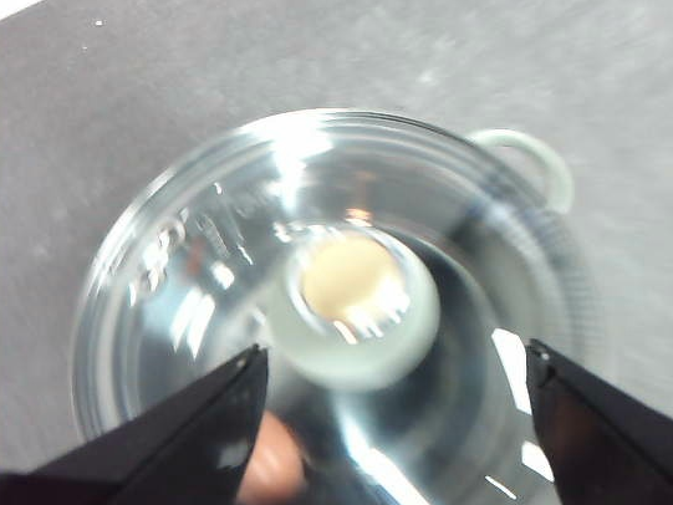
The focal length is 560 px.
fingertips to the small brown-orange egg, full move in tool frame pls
6.5 cm to the left; 14.6 cm down; 12.6 cm forward.
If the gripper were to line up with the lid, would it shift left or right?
Left.
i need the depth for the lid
31.0 cm.
